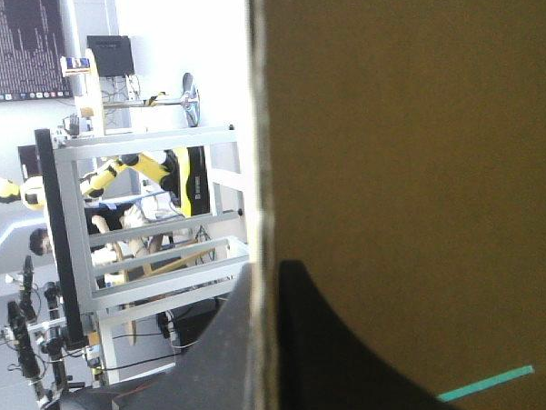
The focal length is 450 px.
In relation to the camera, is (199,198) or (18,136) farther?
(18,136)

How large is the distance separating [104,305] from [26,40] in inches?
135.86

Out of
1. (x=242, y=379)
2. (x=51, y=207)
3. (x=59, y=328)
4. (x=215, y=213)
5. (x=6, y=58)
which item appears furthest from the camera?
(x=6, y=58)

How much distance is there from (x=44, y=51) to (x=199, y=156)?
2543 mm

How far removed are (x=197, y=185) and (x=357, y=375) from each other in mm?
3080

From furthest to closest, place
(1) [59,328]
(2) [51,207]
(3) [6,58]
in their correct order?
(3) [6,58], (1) [59,328], (2) [51,207]

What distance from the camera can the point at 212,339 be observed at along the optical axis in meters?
0.082

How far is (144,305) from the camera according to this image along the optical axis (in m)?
2.244

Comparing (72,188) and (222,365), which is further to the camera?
(72,188)

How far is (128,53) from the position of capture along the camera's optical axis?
4.449 m

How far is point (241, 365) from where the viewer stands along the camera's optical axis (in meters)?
0.074

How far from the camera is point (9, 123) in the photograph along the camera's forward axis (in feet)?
14.395

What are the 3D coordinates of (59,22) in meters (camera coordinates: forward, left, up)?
(4.408, 2.126, 1.824)

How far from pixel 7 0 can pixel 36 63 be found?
1.998ft

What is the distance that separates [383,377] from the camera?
0.069 metres

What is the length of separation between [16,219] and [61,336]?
2484 mm

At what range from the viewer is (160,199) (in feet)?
12.937

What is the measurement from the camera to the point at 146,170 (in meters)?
3.355

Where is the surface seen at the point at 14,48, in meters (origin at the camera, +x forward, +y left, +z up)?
(4.320, 2.518, 1.524)

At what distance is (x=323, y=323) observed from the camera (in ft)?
0.285

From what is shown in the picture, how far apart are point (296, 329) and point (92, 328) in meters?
2.306

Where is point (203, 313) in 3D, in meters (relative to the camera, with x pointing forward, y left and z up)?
(2.960, 0.452, -0.697)

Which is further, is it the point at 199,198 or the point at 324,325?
the point at 199,198
